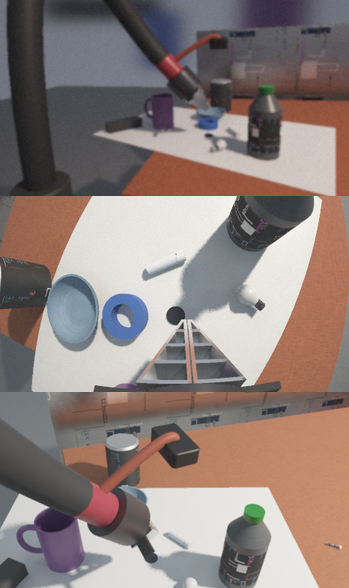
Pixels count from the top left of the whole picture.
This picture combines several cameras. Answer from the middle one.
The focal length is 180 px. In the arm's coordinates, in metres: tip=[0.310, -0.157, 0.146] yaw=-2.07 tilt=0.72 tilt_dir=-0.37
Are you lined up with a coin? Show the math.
Coin: pixel (175, 315)
Where the gripper would land if lowered vertically: (189, 316)
Offset right in the image ≈ -0.017 m
Offset up in the image ≈ 0.001 m
Image right, in the arm's axes = (cos(yaw), sin(yaw)) = (cos(-2.07), sin(-2.07)) = (-0.479, -0.878)
Image up, in the arm's axes = (-sin(yaw), cos(yaw)) = (0.878, -0.479)
Move = offset right × image right + offset up × image up = -0.017 × (-0.479, -0.878) + 0.001 × (0.878, -0.479) = (0.009, 0.014) m
Goal = tip + move = (0.310, -0.157) + (0.009, 0.014) = (0.319, -0.143) m
Length of the move = √(0.009² + 0.014²) = 0.017 m
Lined up (within 0.02 m)? 0.017 < 0.02, so yes
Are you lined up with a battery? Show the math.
Battery: pixel (165, 262)
Where the gripper would land if lowered vertically: (189, 316)
Offset right in the image ≈ -0.027 m
Offset up in the image ≈ 0.066 m
Image right, in the arm's axes = (cos(yaw), sin(yaw)) = (cos(-2.07), sin(-2.07)) = (-0.479, -0.878)
Image up, in the arm's axes = (-sin(yaw), cos(yaw)) = (0.878, -0.479)
Move = offset right × image right + offset up × image up = -0.027 × (-0.479, -0.878) + 0.066 × (0.878, -0.479) = (0.071, -0.008) m
Goal = tip + move = (0.310, -0.157) + (0.071, -0.008) = (0.381, -0.165) m
Length of the move = √(0.071² + (-0.008)²) = 0.071 m
Lined up (within 0.02 m)? 0.071 ≥ 0.02, so no
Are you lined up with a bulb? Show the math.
Bulb: pixel (250, 297)
Where the gripper would land if lowered vertically: (189, 316)
Offset right in the image ≈ 0.072 m
Offset up in the image ≈ 0.024 m
Image right, in the arm's axes = (cos(yaw), sin(yaw)) = (cos(-2.07), sin(-2.07)) = (-0.479, -0.878)
Image up, in the arm's axes = (-sin(yaw), cos(yaw)) = (0.878, -0.479)
Move = offset right × image right + offset up × image up = 0.072 × (-0.479, -0.878) + 0.024 × (0.878, -0.479) = (-0.013, -0.075) m
Goal = tip + move = (0.310, -0.157) + (-0.013, -0.075) = (0.297, -0.232) m
Length of the move = √((-0.013)² + (-0.075)²) = 0.076 m
Lined up (within 0.02 m)? 0.076 ≥ 0.02, so no
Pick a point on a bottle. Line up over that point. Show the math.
Bottle: pixel (274, 197)
Where the gripper would land if lowered vertically: (189, 316)
Offset right in the image ≈ 0.068 m
Offset up in the image ≈ 0.099 m
Image right, in the arm's axes = (cos(yaw), sin(yaw)) = (cos(-2.07), sin(-2.07)) = (-0.479, -0.878)
Image up, in the arm's axes = (-sin(yaw), cos(yaw)) = (0.878, -0.479)
Move = offset right × image right + offset up × image up = 0.068 × (-0.479, -0.878) + 0.099 × (0.878, -0.479) = (0.054, -0.107) m
Goal = tip + move = (0.310, -0.157) + (0.054, -0.107) = (0.364, -0.264) m
Length of the move = √(0.054² + (-0.107)²) = 0.120 m
Lined up before moving (within 0.02 m)? 0.120 ≥ 0.02, so no
